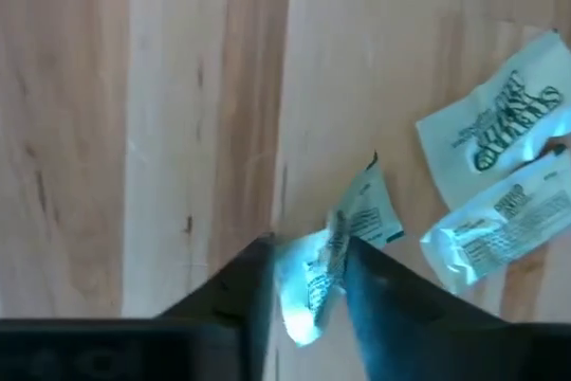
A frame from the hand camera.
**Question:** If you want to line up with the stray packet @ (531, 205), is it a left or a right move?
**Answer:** right

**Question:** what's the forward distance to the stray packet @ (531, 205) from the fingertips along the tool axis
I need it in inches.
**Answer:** 0.5 in

